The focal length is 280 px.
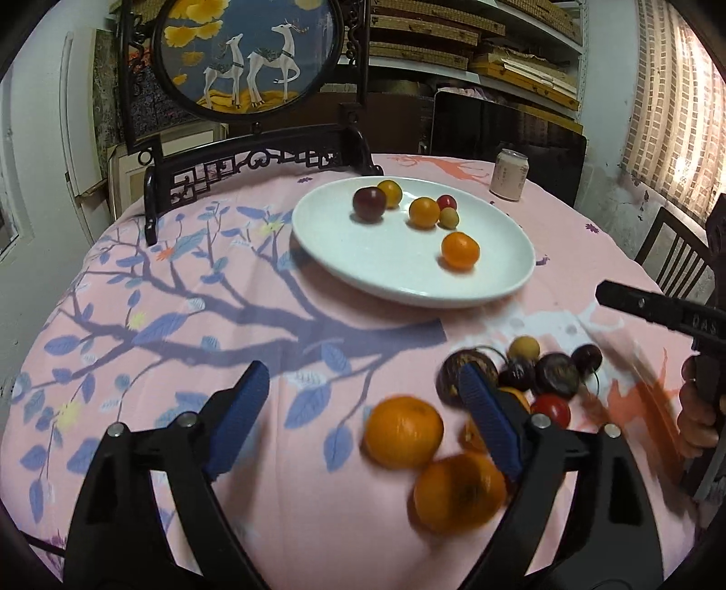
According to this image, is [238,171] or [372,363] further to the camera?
[238,171]

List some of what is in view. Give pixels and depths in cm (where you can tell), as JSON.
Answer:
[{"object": "pale can", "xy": [511, 180], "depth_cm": 43.1}, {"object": "red tomato", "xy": [551, 410]}, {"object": "white plate", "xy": [363, 268]}, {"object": "dark plum", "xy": [370, 203], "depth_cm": 30.2}, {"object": "mandarin", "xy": [461, 250], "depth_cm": 24.6}, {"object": "black stand", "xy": [254, 59], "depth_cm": 28.3}]

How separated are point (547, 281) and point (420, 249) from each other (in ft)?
0.508

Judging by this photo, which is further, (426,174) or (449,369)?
(426,174)

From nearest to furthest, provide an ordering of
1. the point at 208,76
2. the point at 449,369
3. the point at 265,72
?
the point at 449,369 < the point at 208,76 < the point at 265,72

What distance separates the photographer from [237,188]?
40.3cm

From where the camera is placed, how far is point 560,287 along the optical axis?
26.1cm

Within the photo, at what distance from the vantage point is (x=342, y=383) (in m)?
0.168

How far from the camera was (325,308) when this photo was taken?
0.714 feet

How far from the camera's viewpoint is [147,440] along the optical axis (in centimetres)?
5.7

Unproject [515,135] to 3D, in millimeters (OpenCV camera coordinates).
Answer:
(705, -706, 1008)

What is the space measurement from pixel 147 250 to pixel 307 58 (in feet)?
1.224

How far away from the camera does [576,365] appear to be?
0.167m

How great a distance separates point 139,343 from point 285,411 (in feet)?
0.470

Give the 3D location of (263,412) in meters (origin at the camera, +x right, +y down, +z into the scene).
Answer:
(-0.059, 0.074, 0.146)

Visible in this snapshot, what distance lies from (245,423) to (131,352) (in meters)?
0.166

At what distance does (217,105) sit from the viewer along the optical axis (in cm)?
29.5

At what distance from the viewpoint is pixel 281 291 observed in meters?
0.228
